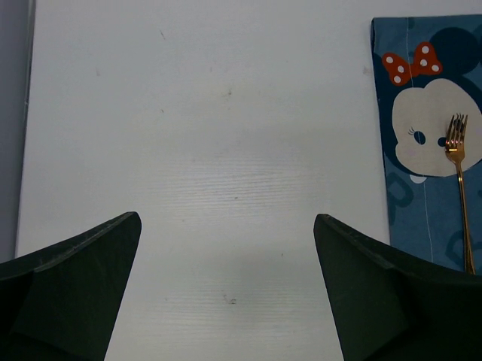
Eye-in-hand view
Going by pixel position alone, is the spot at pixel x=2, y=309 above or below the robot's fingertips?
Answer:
below
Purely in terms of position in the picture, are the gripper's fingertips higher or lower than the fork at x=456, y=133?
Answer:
lower
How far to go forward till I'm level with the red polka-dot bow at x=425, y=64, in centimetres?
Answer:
29.9 cm
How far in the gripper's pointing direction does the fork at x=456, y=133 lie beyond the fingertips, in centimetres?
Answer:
21.4 cm
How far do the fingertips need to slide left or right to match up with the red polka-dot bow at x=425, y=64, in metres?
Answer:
right 0.260 m
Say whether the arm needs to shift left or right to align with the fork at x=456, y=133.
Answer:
right
